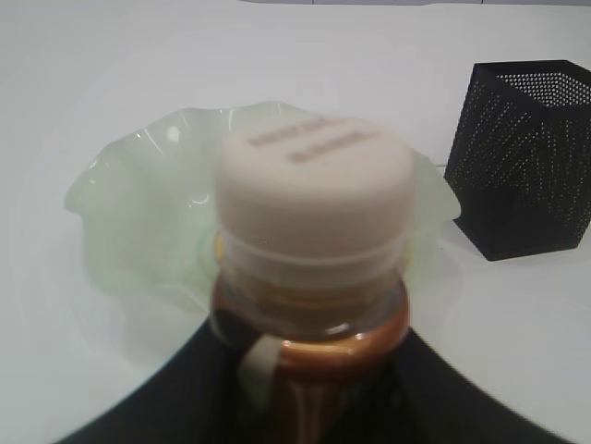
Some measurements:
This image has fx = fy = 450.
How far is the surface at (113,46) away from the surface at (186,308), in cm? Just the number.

47.7

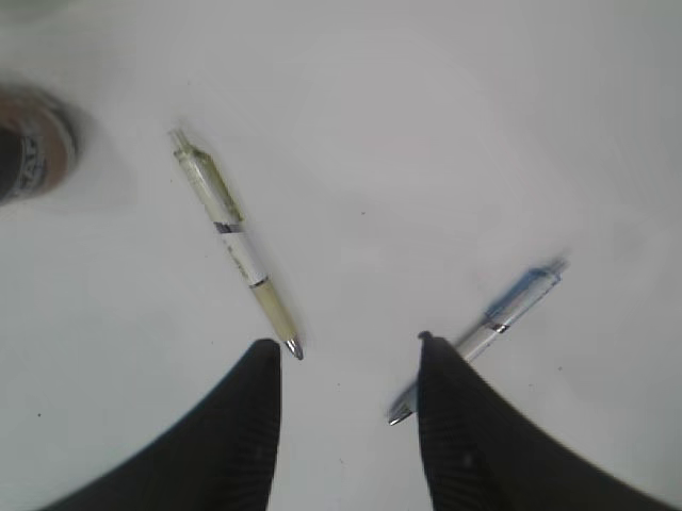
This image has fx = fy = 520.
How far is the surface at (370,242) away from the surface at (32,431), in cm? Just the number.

22.2

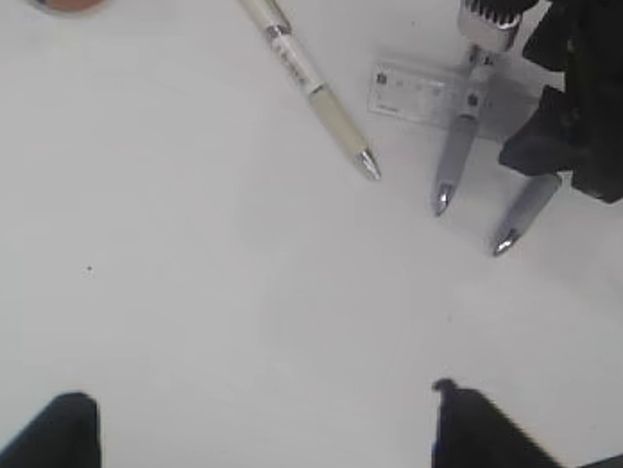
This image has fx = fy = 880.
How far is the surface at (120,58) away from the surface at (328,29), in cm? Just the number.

11.1

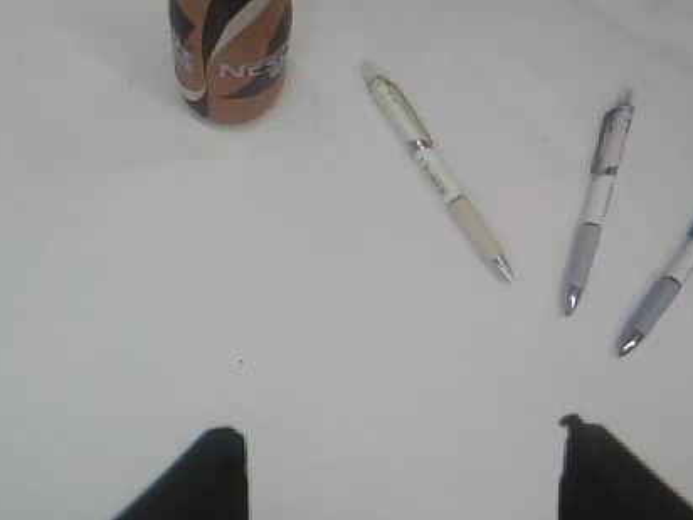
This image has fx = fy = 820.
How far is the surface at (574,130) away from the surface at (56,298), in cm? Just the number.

30.2

